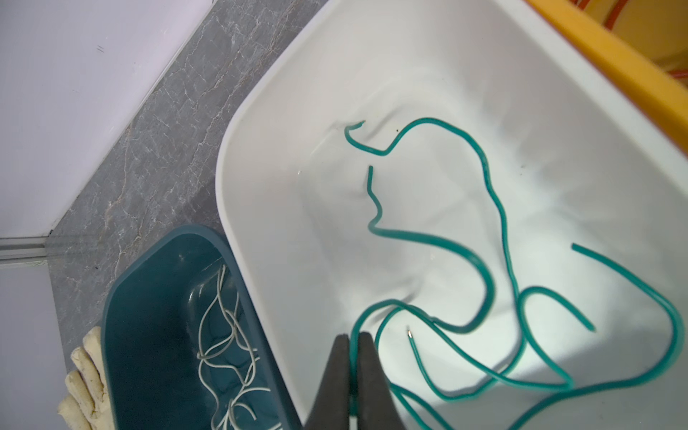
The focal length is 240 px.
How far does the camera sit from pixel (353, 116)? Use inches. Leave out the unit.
6.8
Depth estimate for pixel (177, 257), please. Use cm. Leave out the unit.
18.7
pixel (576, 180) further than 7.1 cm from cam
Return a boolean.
True
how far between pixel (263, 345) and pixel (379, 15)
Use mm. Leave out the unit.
167
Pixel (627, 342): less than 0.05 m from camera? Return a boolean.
False
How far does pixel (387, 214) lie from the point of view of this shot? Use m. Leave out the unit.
0.164
